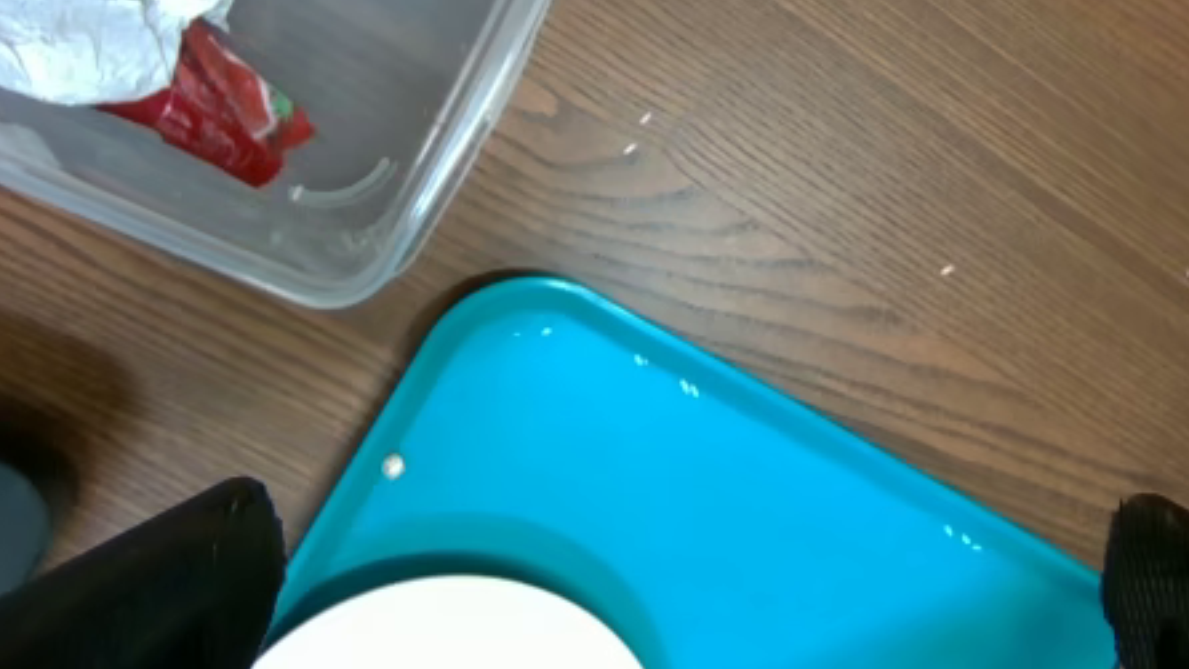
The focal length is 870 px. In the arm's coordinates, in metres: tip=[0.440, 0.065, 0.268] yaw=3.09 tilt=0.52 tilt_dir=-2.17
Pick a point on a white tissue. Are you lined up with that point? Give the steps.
White tissue: at (62, 9)
Going straight down, the gripper lands at: (503, 291)
Offset right in the image ≈ -0.139 m
Offset up in the image ≈ 0.094 m
Image right, in the arm's axes = (cos(yaw), sin(yaw)) = (cos(3.09), sin(3.09)) = (-0.999, 0.052)
Image up, in the arm's axes = (-sin(yaw), cos(yaw)) = (-0.052, -0.999)
Move = offset right * image right + offset up * image up = -0.139 * (-0.999, 0.052) + 0.094 * (-0.052, -0.999) = (0.134, -0.101) m
Target = tip + move = (0.440, 0.065) + (0.134, -0.101) = (0.574, -0.036) m
Distance to move = sqrt(0.134^2 + (-0.101)^2) = 0.168 m
Lined up (within 0.02 m)? 0.168 >= 0.02, so no
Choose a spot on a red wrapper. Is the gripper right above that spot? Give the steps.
Red wrapper: at (217, 113)
Going straight down, the gripper lands at: (503, 291)
Offset right in the image ≈ -0.100 m
Offset up in the image ≈ 0.066 m
Image right, in the arm's axes = (cos(yaw), sin(yaw)) = (cos(3.09), sin(3.09)) = (-0.999, 0.052)
Image up, in the arm's axes = (-sin(yaw), cos(yaw)) = (-0.052, -0.999)
Move = offset right * image right + offset up * image up = -0.100 * (-0.999, 0.052) + 0.066 * (-0.052, -0.999) = (0.096, -0.071) m
Target = tip + move = (0.440, 0.065) + (0.096, -0.071) = (0.536, -0.006) m
Distance to move = sqrt(0.096^2 + (-0.071)^2) = 0.119 m
Lined up (within 0.02 m)? 0.119 >= 0.02, so no
